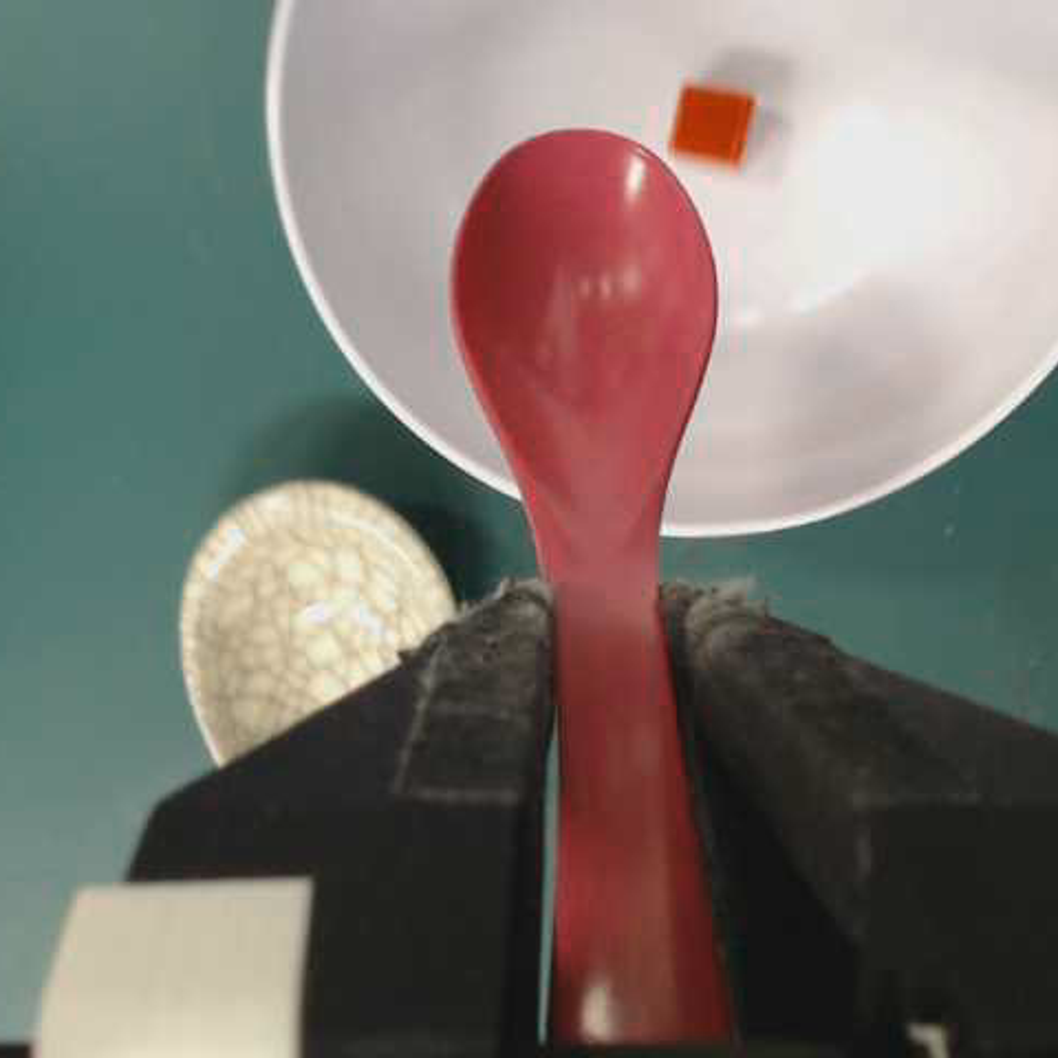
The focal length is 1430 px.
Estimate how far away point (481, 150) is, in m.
0.30
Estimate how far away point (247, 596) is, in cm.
32.2
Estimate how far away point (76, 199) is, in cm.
33.7
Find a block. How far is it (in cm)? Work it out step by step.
Pixel: (715, 122)
Endpoints: (676, 116), (749, 133)
Apparent size = sqrt((749 - 676)^2 + (133 - 116)^2) = 75 px
Actual size ≈ 1.5 cm
Depth = focal length * actual size / apparent size = 1430 * 1.5 / 75 = 28.6 cm
